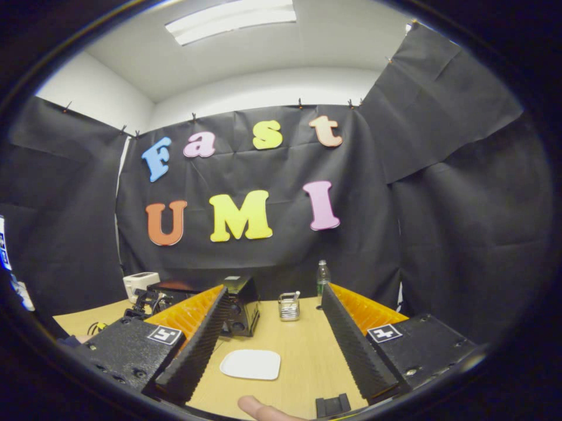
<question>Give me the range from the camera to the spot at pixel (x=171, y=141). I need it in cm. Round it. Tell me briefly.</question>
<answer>The range from the camera to the spot at pixel (x=171, y=141) is 119cm.</answer>
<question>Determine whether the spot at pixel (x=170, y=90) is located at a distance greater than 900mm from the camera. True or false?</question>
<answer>true</answer>
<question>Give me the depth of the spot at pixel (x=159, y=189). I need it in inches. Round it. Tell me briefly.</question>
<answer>From the viewpoint of this photo, the spot at pixel (x=159, y=189) is 43in away.</answer>
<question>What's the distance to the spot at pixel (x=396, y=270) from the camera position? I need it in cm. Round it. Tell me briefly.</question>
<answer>The distance from the camera to the spot at pixel (x=396, y=270) is 87cm.</answer>
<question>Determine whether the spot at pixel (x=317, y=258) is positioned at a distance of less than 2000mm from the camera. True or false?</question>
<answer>true</answer>
